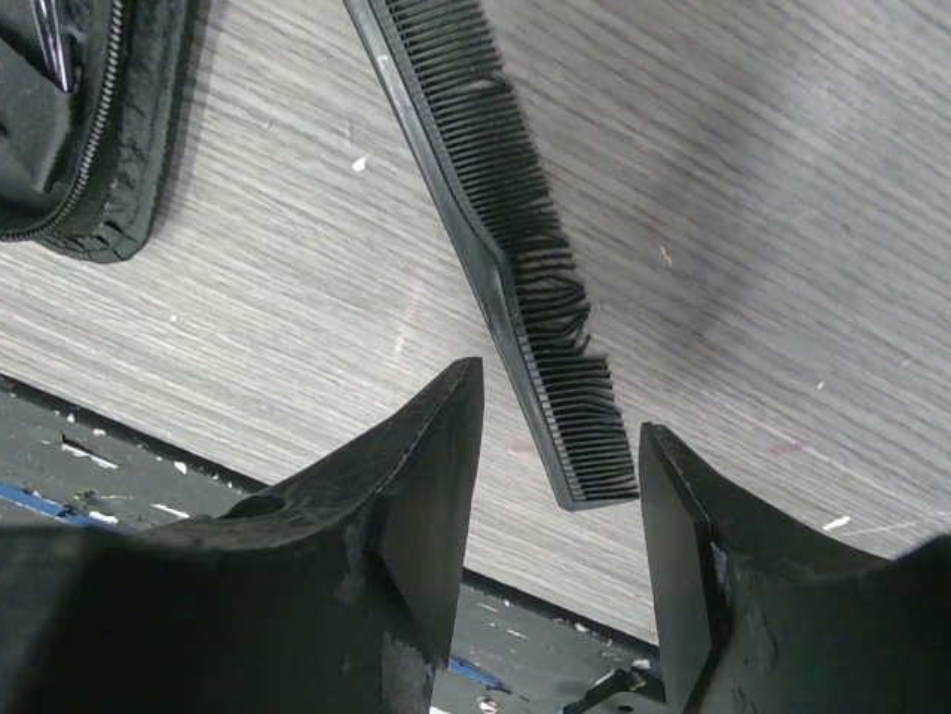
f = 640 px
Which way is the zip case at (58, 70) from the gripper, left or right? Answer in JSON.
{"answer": "left"}
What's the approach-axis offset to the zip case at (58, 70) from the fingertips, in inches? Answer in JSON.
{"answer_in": 1.4}
